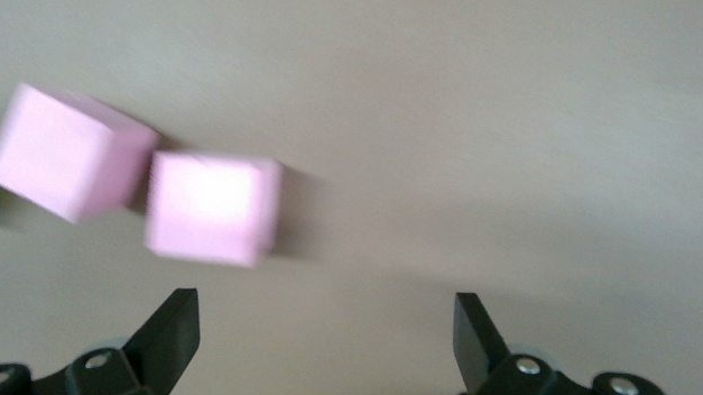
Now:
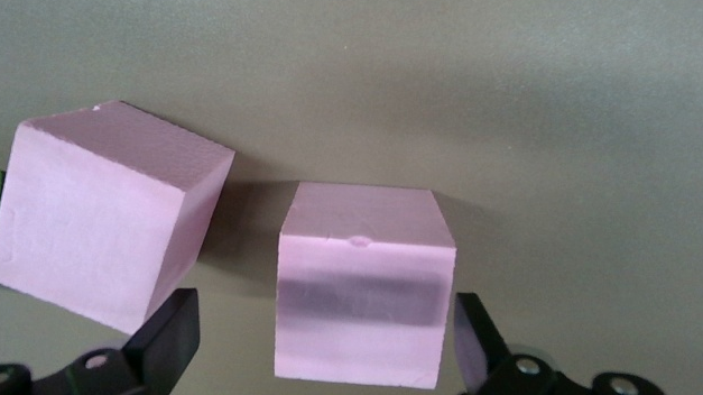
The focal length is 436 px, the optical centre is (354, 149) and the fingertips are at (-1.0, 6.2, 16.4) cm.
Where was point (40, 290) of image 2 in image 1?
[18, 187]
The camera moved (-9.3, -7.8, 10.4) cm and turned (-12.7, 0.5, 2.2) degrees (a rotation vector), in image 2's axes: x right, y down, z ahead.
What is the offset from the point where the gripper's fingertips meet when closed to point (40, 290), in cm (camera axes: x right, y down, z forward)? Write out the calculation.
Match in image 1: (18, 187)
Lens distortion: small
Corrected for the turn = (18, 187) rotated by (12.7, -0.5, -2.2) degrees = (11, 103)
Shift in y = 103 - 290 = -187 px
Pixels from centre = 103 - 149 = -46 px
Depth = (focal length * move down - pixels from centre * move ahead) / shift = (436 * (-7.8) - (-46) * 10.4) / (-187) = (-3400.8 - (-478.4)) / (-187) = -2922.4 / (-187) = 15.6 cm
Right of the camera: about -11.4 cm
Down from the camera: about 5.1 cm
Offset = (right, down, depth) - fingertips = (-11.4, 5.1, 15.6) - (-1.0, 6.2, 16.4) = (-10.4, -1.1, -0.8) cm
Is that point where the fingertips would close? no
